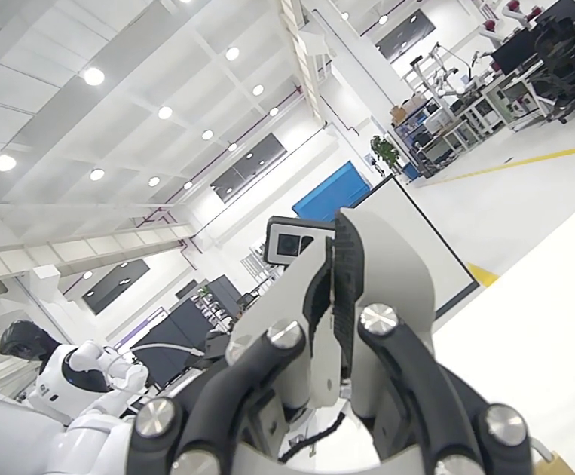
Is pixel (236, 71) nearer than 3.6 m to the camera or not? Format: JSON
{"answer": false}
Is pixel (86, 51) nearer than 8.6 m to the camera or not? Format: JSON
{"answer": true}
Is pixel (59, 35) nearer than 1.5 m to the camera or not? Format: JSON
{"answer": false}
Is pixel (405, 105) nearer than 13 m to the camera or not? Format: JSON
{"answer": true}
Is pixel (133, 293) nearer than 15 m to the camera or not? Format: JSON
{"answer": true}
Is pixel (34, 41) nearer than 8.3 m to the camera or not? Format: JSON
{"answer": true}
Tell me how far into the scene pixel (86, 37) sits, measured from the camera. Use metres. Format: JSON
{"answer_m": 3.69}
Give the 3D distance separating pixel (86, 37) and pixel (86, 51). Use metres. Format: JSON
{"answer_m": 0.20}
